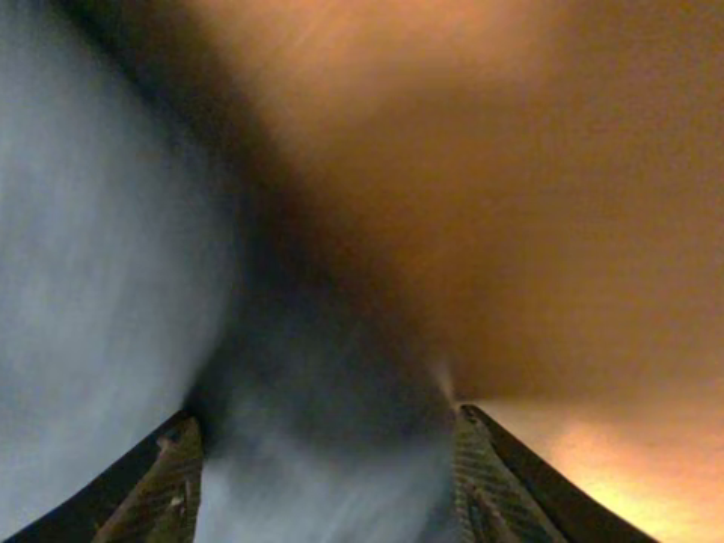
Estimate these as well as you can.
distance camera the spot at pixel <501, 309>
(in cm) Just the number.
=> 10.0
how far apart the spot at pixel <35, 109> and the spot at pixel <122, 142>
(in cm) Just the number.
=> 2.0
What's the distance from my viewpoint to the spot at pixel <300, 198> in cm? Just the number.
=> 9.9
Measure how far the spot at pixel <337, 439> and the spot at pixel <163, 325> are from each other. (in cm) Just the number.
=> 4.6
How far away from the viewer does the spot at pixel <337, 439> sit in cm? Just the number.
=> 10.8
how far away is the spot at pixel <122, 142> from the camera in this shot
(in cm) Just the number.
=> 9.8
